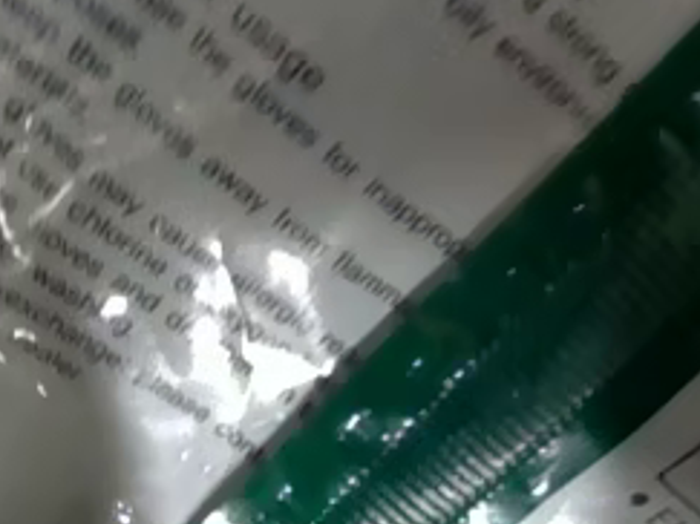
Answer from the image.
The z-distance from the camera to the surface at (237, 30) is 77 mm.
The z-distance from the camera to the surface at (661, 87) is 73 mm.
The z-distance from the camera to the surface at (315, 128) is 79 mm.
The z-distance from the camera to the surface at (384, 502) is 88 mm.
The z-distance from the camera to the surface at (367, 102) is 78 mm.
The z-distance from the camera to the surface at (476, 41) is 75 mm.
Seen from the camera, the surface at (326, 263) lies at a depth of 82 mm.
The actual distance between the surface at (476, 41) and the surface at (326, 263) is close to 23 mm.
